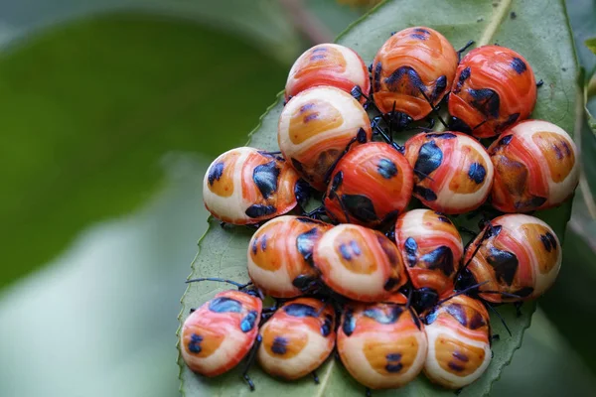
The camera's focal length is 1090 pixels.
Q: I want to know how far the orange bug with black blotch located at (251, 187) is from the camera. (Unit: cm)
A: It's roughly 11.6 centimetres from the lens.
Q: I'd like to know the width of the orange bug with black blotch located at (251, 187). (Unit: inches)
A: It's about 0.3 inches across.
